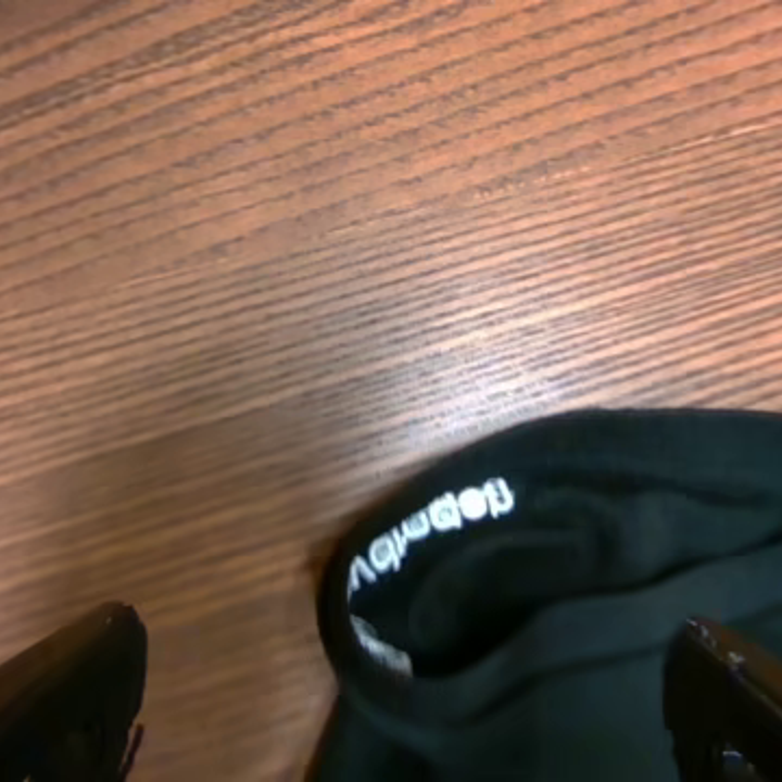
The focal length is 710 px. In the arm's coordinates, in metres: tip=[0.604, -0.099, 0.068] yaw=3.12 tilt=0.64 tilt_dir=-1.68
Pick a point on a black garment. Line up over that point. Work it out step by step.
Black garment: at (604, 524)
Where the gripper would land: (386, 592)
Error right in the image ≈ 0.051 m
Error up in the image ≈ 0.016 m
Image right, in the arm's axes = (cos(yaw), sin(yaw)) = (cos(3.12), sin(3.12)) = (-1.000, 0.022)
Image up, in the arm's axes = (-sin(yaw), cos(yaw)) = (-0.022, -1.000)
Move = error right × image right + error up × image up = 0.051 × (-1.000, 0.022) + 0.016 × (-0.022, -1.000) = (-0.051, -0.015) m
Target = tip + move = (0.604, -0.099) + (-0.051, -0.015) = (0.553, -0.114) m
Length of the move = √((-0.051)² + (-0.015)²) = 0.053 m
Lined up before moving (within 0.02 m)? 0.053 ≥ 0.02, so no
